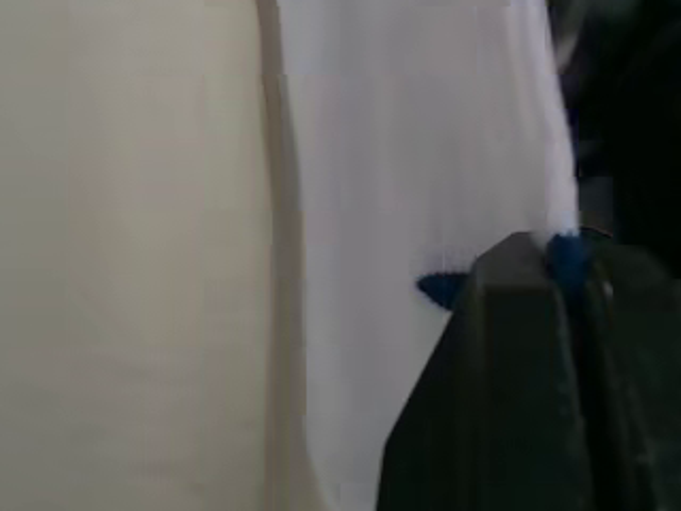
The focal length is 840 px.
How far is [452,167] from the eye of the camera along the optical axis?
107 mm

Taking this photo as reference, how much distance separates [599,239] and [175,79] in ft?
0.436

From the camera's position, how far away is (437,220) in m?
0.111

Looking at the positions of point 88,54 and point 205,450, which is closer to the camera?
point 205,450

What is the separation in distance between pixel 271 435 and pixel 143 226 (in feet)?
0.160

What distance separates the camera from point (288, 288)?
0.565ft

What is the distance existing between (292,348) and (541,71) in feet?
0.295

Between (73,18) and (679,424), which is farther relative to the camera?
(73,18)

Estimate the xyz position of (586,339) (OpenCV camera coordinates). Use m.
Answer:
(0.021, 0.007, 0.071)

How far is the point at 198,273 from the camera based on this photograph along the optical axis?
0.561 feet

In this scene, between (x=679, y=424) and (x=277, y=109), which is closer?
(x=679, y=424)

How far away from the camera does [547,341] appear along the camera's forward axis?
0.067 m

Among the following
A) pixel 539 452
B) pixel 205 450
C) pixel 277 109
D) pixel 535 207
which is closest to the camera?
pixel 539 452

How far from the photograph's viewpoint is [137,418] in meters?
0.158

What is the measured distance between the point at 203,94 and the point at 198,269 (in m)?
0.042

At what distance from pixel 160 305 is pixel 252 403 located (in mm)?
26

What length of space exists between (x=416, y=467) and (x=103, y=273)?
117 mm

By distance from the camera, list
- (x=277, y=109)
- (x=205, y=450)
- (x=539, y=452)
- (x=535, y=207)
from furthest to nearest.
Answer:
(x=277, y=109)
(x=205, y=450)
(x=535, y=207)
(x=539, y=452)

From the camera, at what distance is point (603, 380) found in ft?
0.213

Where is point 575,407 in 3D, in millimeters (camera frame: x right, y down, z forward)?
(17, 11, 62)

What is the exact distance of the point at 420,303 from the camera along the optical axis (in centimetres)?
11.8

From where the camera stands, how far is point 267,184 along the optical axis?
0.596ft

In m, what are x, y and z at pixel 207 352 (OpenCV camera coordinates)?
(-0.024, 0.018, 0.165)
